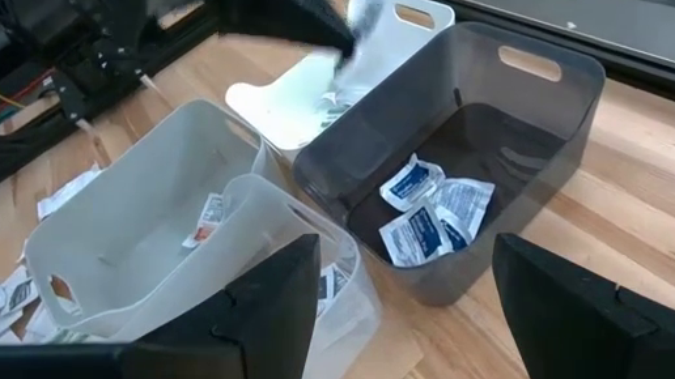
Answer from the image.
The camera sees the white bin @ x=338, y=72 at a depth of 0.459 meters.
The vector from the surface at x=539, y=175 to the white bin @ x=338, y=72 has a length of 0.262 meters.
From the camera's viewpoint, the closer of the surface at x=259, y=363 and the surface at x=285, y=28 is the surface at x=259, y=363.
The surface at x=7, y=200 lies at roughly 0.598 meters from the camera.
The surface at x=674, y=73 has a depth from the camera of 0.310 meters.
